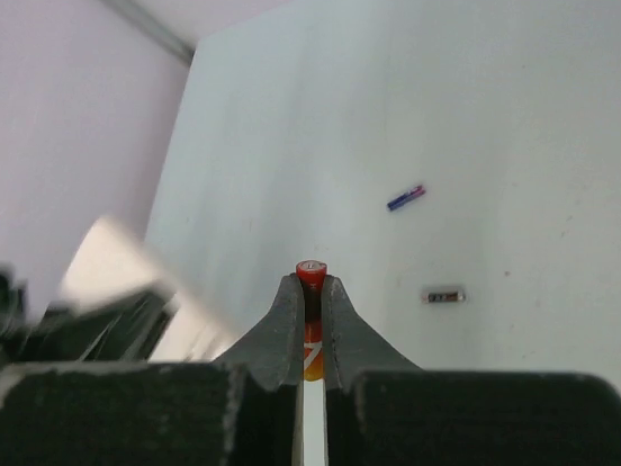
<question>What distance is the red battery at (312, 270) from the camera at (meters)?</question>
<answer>Around 0.138 meters.</answer>
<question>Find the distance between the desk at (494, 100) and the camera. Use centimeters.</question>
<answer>The depth is 45.0 centimeters.</answer>
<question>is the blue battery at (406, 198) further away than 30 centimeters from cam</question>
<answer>Yes</answer>
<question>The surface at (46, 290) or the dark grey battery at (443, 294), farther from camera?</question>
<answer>The surface at (46, 290) is further.</answer>
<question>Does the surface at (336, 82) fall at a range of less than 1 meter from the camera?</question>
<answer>Yes</answer>
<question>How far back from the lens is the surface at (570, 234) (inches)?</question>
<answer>The surface at (570, 234) sits about 14.5 inches away.</answer>
